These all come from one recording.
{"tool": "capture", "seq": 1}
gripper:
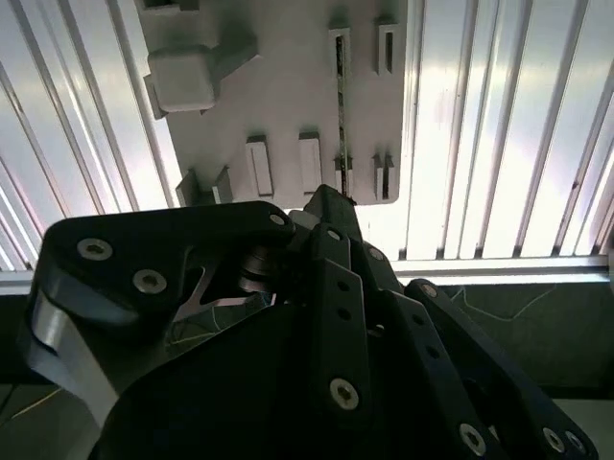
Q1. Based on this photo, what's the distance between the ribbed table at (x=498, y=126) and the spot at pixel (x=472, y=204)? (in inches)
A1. The real-world distance between the ribbed table at (x=498, y=126) and the spot at pixel (x=472, y=204) is approximately 3.1 in.

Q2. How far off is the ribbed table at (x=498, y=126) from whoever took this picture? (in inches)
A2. In this image, the depth of the ribbed table at (x=498, y=126) is roughly 13.0 in.

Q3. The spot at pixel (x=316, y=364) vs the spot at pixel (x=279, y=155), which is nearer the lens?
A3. Between the spot at pixel (x=316, y=364) and the spot at pixel (x=279, y=155), the lens is nearest to the spot at pixel (x=316, y=364).

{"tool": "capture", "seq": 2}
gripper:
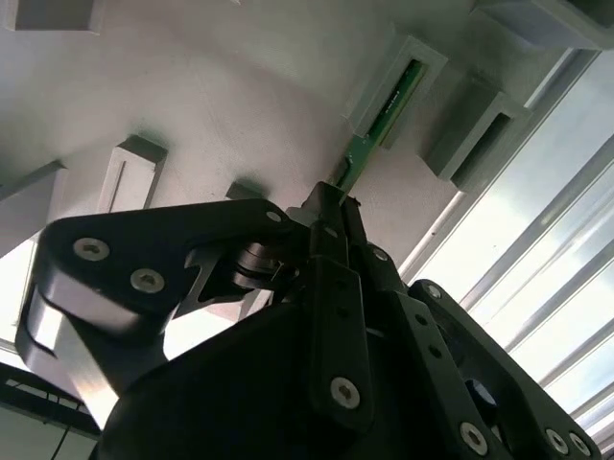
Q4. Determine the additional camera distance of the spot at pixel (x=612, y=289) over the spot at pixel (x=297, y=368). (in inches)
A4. From the camera, the spot at pixel (x=612, y=289) is more distant than the spot at pixel (x=297, y=368) by 4.9 in.

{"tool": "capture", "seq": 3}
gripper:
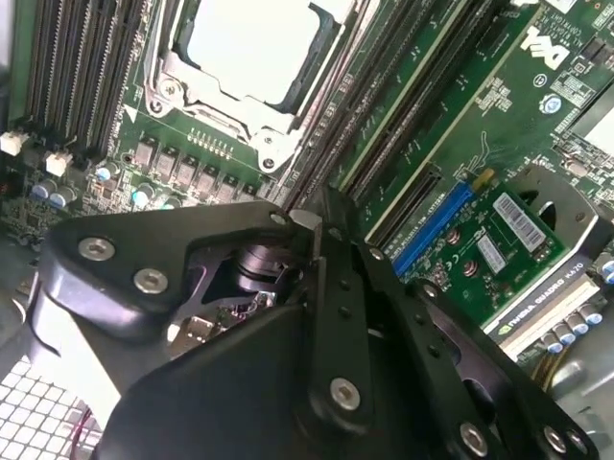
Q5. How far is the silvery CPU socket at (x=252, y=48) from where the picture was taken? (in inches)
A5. The camera depth at the silvery CPU socket at (x=252, y=48) is 5.8 in.

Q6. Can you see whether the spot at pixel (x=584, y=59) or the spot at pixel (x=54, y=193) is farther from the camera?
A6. Of the spot at pixel (x=584, y=59) and the spot at pixel (x=54, y=193), the one sitting further away is the spot at pixel (x=54, y=193).

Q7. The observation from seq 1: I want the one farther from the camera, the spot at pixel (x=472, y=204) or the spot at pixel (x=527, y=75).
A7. Between the spot at pixel (x=527, y=75) and the spot at pixel (x=472, y=204), the one that lies farther from the camera is the spot at pixel (x=472, y=204).

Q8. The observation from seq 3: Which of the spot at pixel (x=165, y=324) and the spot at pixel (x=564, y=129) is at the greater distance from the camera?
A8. Of the spot at pixel (x=165, y=324) and the spot at pixel (x=564, y=129), the one farther from the camera is the spot at pixel (x=564, y=129).

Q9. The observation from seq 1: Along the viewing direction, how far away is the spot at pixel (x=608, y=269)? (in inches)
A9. Seen from the camera, the spot at pixel (x=608, y=269) lies at a depth of 15.7 in.

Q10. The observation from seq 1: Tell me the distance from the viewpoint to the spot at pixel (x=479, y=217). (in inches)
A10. The camera's distance to the spot at pixel (x=479, y=217) comes out to 15.0 in.

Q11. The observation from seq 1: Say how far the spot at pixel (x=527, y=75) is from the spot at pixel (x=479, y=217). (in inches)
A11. A straight line from the spot at pixel (x=527, y=75) to the spot at pixel (x=479, y=217) would be 5.3 in long.

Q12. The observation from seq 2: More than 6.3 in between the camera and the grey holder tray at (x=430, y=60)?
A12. No

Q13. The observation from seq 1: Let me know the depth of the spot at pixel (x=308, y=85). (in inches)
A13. The depth of the spot at pixel (x=308, y=85) is 12.4 in.

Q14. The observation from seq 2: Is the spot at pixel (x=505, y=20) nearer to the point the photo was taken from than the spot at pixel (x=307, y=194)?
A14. Yes

